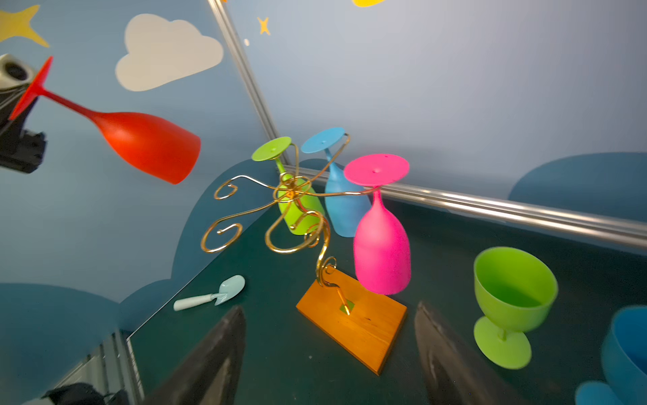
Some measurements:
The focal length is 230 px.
Q: Looking at the image, how far left or right of the fingertips is the green goblet located at 515,283? I need it in cm. Round it. Digits only. Use signs: + is right.
A: 28
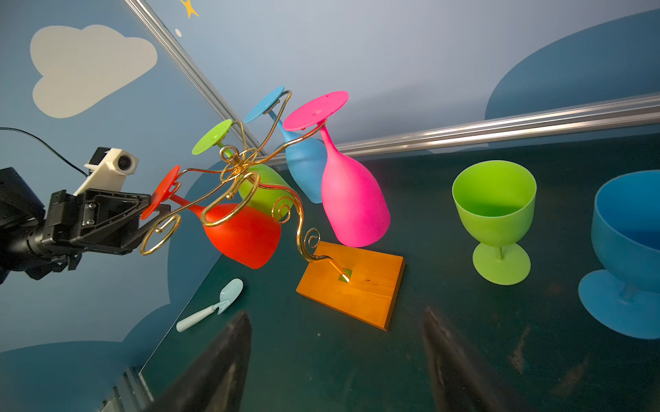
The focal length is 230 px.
Q: Looking at the image, how far left or right of the fingertips is the green goblet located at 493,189? I need it in cm. Round it. Digits only. Positive means right.
A: 22
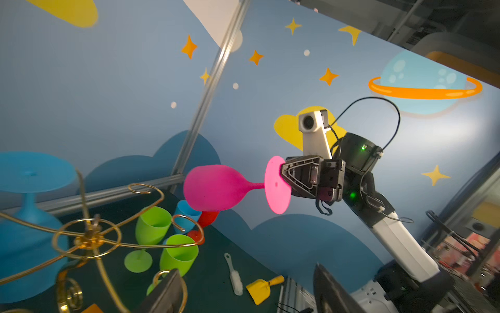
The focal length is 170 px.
Q: Looking at the image, how far left or right of the fingertips is the green goblet located at 151,232? I need it in cm. Round it. Digits only. Count right as positive.
A: -24
